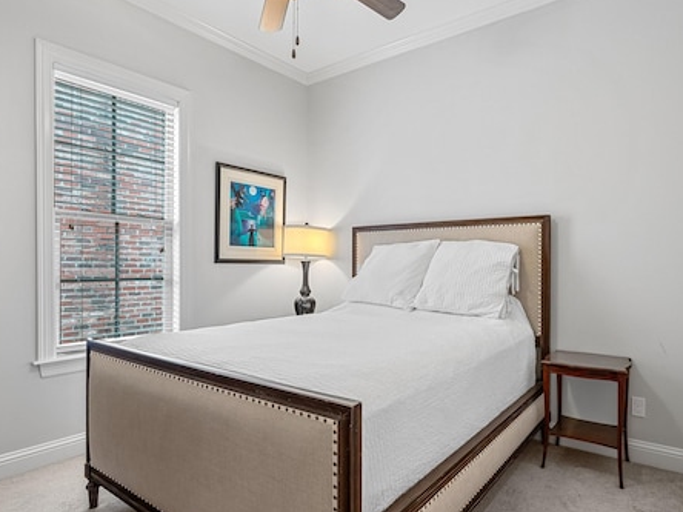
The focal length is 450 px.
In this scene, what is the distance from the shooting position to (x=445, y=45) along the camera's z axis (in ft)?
11.4

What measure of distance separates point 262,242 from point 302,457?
116 inches

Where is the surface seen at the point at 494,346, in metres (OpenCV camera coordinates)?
(0.79, 0.47, 2.23)

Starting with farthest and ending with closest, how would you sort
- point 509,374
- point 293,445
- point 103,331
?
1. point 103,331
2. point 509,374
3. point 293,445

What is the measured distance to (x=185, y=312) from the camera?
135 inches

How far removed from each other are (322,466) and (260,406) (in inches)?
11.0

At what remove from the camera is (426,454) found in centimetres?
155

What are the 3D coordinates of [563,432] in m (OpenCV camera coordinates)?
(1.28, 1.02, 2.46)

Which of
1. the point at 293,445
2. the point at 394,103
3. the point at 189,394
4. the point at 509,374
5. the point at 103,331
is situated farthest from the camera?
the point at 394,103

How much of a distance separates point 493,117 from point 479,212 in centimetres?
69

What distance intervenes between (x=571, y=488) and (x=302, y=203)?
3.24 metres

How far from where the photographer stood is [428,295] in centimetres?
293

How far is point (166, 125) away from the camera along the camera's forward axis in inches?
135

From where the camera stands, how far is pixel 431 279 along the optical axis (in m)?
3.00

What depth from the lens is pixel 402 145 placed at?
12.3 ft

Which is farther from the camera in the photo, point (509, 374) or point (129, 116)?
point (129, 116)

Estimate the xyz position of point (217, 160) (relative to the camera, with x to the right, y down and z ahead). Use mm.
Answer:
(-984, -762, 3686)

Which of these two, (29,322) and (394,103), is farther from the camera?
(394,103)

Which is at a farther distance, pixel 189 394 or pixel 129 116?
pixel 129 116

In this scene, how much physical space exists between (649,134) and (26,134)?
3.61m

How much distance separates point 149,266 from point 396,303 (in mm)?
1794

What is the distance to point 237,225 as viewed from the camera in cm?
381

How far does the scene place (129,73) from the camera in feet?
10.3
